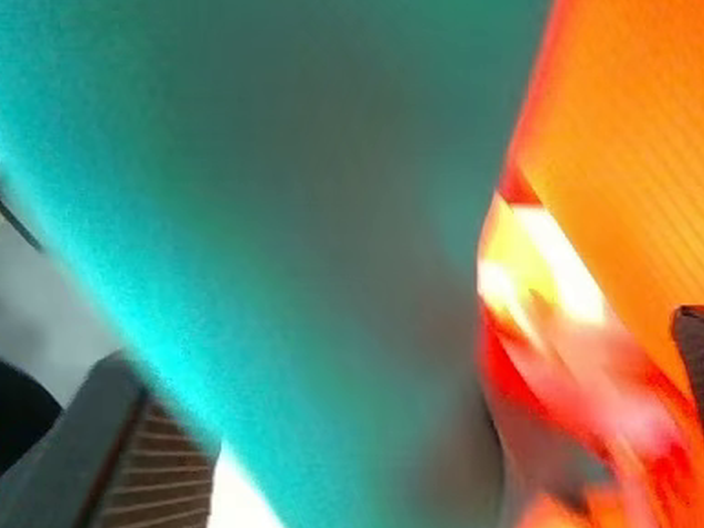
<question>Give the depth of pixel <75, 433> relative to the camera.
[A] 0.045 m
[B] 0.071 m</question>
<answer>B</answer>
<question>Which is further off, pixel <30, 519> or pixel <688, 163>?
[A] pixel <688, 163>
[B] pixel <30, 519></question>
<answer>A</answer>
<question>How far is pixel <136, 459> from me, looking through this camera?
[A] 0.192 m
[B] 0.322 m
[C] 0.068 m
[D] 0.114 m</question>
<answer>C</answer>
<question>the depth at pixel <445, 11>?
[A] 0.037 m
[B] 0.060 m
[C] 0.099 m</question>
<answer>B</answer>
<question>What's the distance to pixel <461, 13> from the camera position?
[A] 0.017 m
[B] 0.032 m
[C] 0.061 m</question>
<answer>C</answer>
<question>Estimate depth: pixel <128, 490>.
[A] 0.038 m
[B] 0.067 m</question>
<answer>B</answer>
